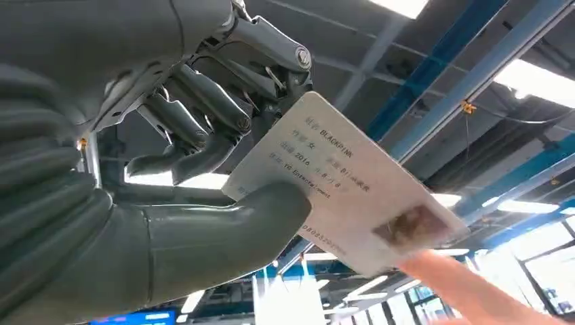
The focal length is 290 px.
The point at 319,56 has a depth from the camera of 2.21 metres.
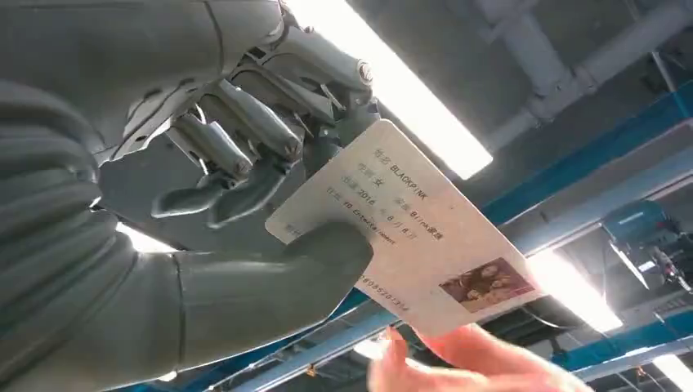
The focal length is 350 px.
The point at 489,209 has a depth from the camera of 2.56 metres.
